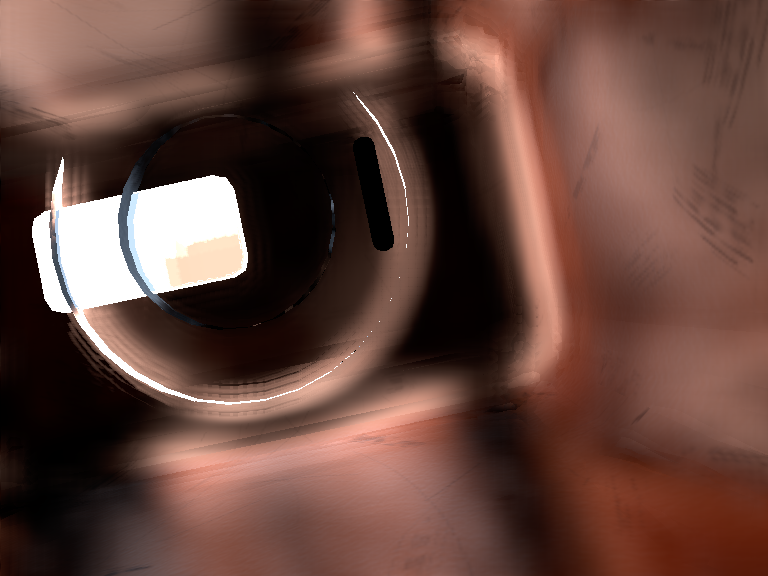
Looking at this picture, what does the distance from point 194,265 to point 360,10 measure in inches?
1.28

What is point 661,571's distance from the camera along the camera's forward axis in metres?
0.02

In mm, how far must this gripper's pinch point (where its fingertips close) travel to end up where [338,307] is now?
97

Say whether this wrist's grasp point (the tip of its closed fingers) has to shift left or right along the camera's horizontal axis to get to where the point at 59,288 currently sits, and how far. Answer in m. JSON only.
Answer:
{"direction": "left", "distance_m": 0.026}

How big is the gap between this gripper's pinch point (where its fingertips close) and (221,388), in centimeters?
9.7

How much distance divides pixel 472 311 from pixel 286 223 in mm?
24

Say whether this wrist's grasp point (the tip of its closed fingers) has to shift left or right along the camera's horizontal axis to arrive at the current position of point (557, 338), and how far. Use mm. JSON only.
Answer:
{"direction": "right", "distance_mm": 29}

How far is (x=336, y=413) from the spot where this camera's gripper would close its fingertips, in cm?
10.0

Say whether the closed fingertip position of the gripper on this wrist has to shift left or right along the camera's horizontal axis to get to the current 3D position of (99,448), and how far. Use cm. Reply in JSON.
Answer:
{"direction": "left", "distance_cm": 2.1}

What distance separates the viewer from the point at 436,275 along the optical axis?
62 mm

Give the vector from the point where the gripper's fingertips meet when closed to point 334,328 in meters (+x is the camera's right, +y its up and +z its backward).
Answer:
(0.005, 0.012, 0.096)

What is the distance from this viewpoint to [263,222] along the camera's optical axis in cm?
6.2

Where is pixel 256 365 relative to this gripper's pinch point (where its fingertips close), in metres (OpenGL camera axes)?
(-0.004, 0.008, 0.096)

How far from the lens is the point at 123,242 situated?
2.38 inches

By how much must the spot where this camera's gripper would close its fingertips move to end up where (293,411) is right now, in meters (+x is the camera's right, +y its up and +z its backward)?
(0.001, 0.003, 0.099)

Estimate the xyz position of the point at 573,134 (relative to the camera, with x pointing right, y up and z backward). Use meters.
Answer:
(0.016, 0.013, -0.044)

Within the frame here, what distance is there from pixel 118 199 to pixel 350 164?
27mm
